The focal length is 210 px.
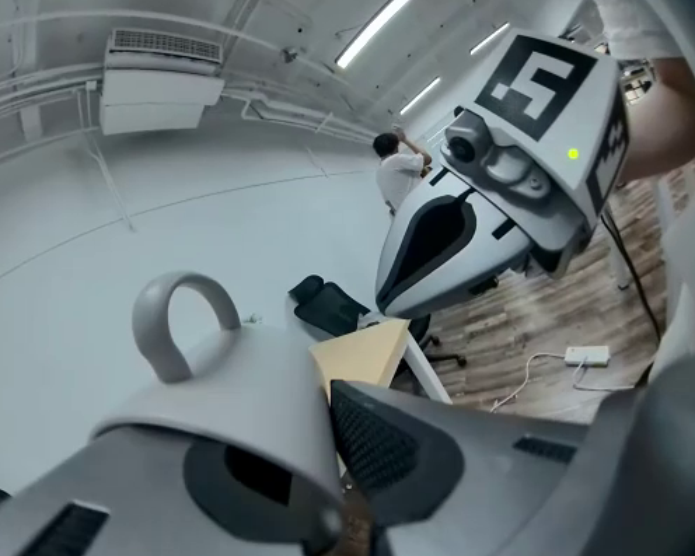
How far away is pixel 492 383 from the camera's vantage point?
110.1cm

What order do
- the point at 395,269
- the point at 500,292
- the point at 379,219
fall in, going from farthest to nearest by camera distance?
the point at 379,219
the point at 500,292
the point at 395,269

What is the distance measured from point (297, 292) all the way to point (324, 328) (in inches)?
15.10

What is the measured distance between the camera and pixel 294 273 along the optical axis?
6.104 feet

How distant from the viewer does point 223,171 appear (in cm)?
173.1

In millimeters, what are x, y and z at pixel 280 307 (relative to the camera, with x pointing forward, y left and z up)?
(1615, 526, -238)

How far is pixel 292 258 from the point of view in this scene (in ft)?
6.273

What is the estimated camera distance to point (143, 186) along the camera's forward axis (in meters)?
1.115

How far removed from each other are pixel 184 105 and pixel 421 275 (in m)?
2.271

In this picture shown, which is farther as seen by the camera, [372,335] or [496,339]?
[496,339]

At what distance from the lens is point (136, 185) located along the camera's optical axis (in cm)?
107.4

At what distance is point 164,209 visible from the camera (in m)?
1.200

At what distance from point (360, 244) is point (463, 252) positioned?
9.083ft

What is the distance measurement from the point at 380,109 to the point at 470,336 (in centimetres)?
512.0

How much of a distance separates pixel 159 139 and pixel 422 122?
570.5cm

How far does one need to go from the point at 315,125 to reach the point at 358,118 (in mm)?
2161

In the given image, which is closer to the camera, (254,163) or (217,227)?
(217,227)

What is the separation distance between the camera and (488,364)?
124.4 cm

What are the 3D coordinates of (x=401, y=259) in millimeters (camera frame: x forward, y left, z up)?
(156, -40, 13)

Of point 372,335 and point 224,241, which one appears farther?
point 224,241

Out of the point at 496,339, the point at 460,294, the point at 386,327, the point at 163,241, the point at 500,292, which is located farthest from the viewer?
the point at 500,292

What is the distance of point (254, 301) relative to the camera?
146.9cm

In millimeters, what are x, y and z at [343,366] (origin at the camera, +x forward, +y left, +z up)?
(725, 7, -315)
